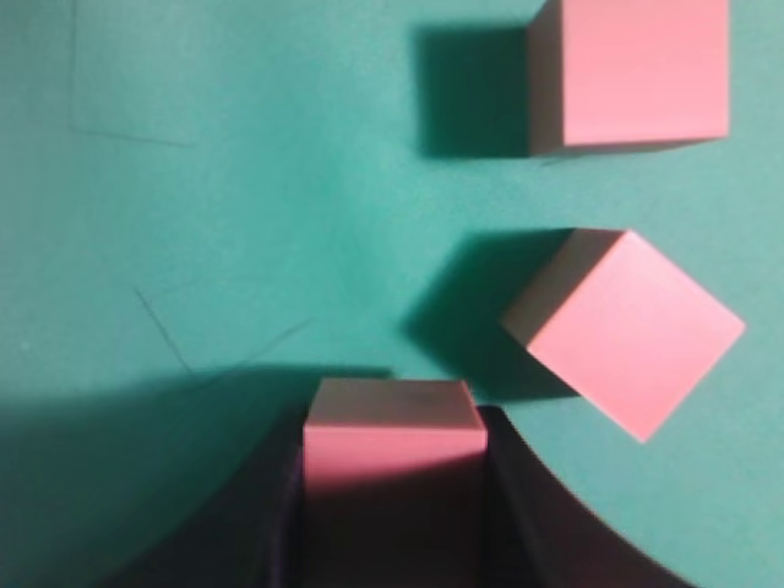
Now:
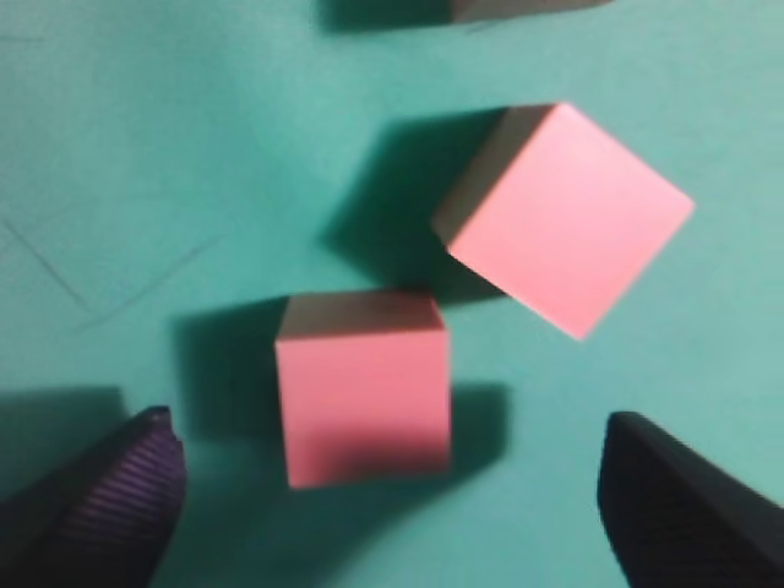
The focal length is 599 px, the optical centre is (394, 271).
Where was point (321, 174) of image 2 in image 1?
[407, 272]
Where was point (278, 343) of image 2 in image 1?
moved
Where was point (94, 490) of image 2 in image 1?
on the gripper
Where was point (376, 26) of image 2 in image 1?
[467, 154]
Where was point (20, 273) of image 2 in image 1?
[140, 338]
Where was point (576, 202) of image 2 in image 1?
[639, 316]
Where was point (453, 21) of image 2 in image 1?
[531, 155]
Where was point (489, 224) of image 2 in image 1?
[560, 328]
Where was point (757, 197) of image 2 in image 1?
out of view
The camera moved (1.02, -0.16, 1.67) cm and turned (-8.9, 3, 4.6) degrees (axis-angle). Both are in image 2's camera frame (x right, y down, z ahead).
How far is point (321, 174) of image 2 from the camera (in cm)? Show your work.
In image 1: (407, 272)
Lens distortion: small
With the camera's turn undone = (407, 272) rotated by (8.9, -3, -4.6) degrees = (372, 178)
Shift in x = 372 − 321 = 51 px
Pixels from centre = 372 − 394 = -22 px
Depth = (focal length × move right − pixels from centre × move ahead) ÷ shift = (599 × 1.02 − (-22) × 1.67) ÷ 51 = (610.98 − (-36.74)) ÷ 51 = 647.72 ÷ 51 = 12.7 cm
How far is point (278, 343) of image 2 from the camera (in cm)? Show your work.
In image 1: it moved, so can't triangulate
Depth by eye ≈ 10.6 cm
